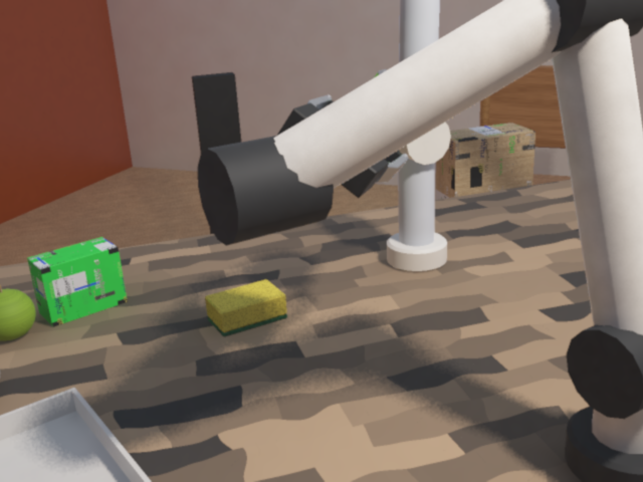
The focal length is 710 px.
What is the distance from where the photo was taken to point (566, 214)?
1230mm

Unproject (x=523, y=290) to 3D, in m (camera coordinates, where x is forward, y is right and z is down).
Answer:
(0.965, 0.274, 0.067)

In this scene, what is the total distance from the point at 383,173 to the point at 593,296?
0.25m

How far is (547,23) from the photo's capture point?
52.7 centimetres

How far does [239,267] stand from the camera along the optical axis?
3.581ft

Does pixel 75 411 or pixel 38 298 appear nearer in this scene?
pixel 75 411

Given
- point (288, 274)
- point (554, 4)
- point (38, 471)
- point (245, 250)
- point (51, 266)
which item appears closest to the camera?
point (554, 4)

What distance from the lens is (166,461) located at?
2.200ft

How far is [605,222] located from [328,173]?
0.22 meters

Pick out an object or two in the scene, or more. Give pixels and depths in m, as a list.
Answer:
- box (77,280): 0.944 m
- sponge (245,307): 0.890 m

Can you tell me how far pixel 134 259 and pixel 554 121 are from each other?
71.51 inches

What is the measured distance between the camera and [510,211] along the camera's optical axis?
1260 mm

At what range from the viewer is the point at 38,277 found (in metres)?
0.93

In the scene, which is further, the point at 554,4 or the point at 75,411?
the point at 75,411

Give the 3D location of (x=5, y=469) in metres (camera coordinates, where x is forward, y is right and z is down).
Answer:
(0.667, -0.297, 0.215)

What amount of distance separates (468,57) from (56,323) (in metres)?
0.67

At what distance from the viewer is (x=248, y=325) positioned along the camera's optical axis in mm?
901

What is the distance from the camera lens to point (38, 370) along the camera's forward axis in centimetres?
83.9
